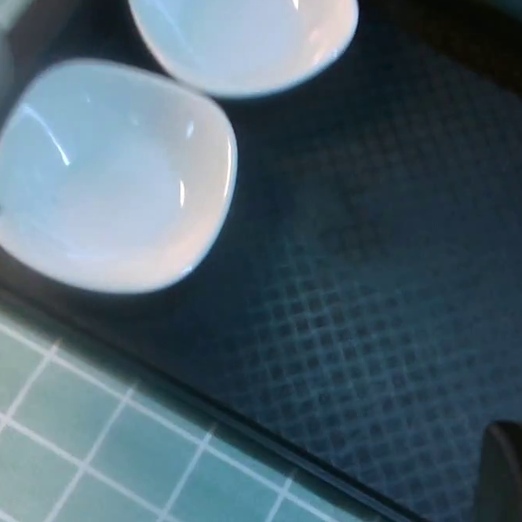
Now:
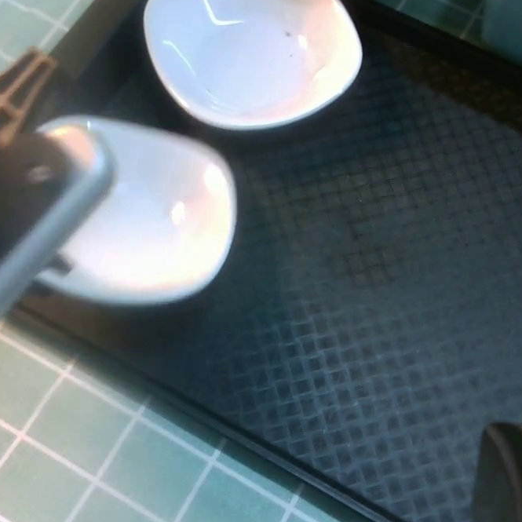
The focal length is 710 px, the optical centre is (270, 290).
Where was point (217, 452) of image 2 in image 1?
[208, 436]
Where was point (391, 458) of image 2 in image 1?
[386, 440]
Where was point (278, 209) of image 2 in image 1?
[270, 180]
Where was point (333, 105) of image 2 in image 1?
[329, 67]
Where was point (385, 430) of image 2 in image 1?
[379, 412]
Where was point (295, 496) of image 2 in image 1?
[288, 480]
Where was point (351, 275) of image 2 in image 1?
[345, 251]
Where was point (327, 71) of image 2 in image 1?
[323, 31]
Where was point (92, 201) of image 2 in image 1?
moved
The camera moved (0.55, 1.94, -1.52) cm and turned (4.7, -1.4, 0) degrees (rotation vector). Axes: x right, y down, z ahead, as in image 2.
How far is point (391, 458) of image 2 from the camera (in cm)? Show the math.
Same point in image 1: (386, 440)
Lens distortion: small
Corrected for the turn = (386, 440) rotated by (-4.7, 1.4, 0) degrees = (407, 503)
Parallax in y = 503 - 458 = 45 px
Pixels from centre = 503 - 290 = 213 px
Depth = (focal length * move down - pixels from centre * move ahead) / parallax = (710 * 1.94 - 213 * (-1.52)) / 45 = (1377.4 - (-323.76)) / 45 = 1701.16 / 45 = 37.8 cm
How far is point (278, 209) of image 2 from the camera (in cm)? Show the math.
Same point in image 1: (270, 180)
Lens distortion: small
Corrected for the turn = (270, 180) rotated by (-4.7, 1.4, 0) degrees = (287, 239)
Parallax in y = 239 - 209 = 30 px
Pixels from centre = 239 - 290 = -51 px
Depth = (focal length * move down - pixels from centre * move ahead) / parallax = (710 * 1.94 - (-51) * (-1.52)) / 30 = (1377.4 - 77.52) / 30 = 1299.88 / 30 = 43.3 cm
